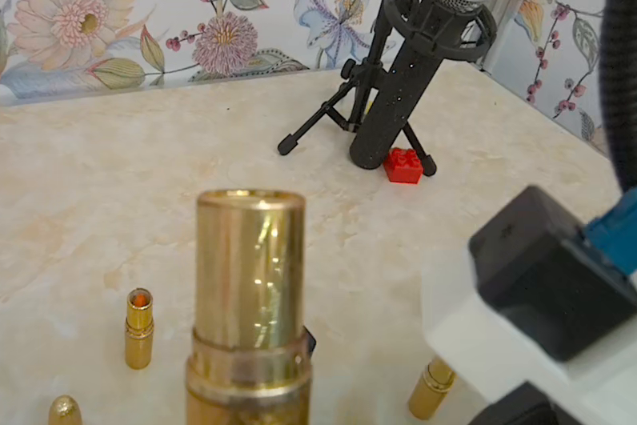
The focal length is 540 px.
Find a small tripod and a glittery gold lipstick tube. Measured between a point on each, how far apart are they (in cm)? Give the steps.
Small tripod: pixel (359, 76), depth: about 57.3 cm
Glittery gold lipstick tube: pixel (247, 366), depth: about 8.1 cm
Offset across the image: about 18.3 cm
Depth offset = 57.3 - 8.1 = 49.2 cm
Distance = sqrt(offset across the image^2 + depth offset^2) = sqrt(18.3^2 + 49.2^2) = 52.5 cm
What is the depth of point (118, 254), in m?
0.444
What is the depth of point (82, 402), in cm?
34.5
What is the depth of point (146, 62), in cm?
67.0
